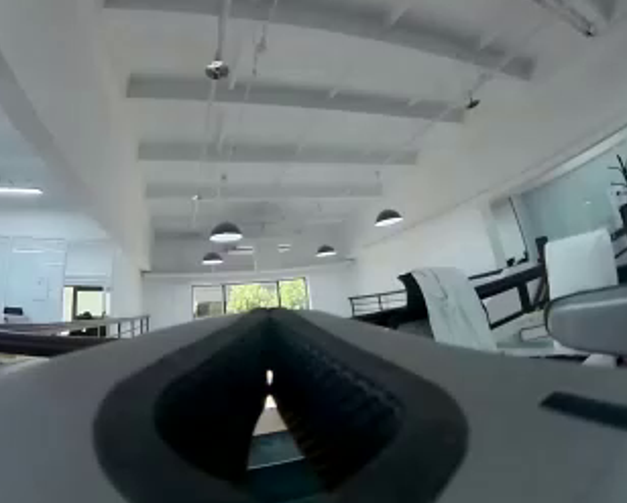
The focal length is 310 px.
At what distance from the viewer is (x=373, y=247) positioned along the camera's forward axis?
7233mm

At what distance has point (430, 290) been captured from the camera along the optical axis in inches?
47.17

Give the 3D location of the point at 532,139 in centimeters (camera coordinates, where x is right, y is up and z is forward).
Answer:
(352.0, 151.7, 424.4)

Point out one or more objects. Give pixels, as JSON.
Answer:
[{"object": "box", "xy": [281, 459]}]

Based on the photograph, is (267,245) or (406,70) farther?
(267,245)

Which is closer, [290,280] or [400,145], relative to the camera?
[400,145]

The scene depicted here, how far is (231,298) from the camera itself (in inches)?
256.76

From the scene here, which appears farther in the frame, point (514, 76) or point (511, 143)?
point (511, 143)

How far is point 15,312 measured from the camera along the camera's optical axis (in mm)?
3953

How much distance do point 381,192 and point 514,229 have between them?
114.00 inches

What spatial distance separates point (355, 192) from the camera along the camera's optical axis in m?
6.353

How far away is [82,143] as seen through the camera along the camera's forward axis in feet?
6.180

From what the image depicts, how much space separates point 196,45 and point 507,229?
21.715ft

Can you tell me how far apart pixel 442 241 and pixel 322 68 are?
4261 millimetres

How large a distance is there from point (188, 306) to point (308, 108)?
4.677 m

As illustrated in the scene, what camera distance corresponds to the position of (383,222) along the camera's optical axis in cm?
570.4

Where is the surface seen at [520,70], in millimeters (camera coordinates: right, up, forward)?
(3183, 2403, 3672)

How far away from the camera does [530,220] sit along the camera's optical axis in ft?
19.868
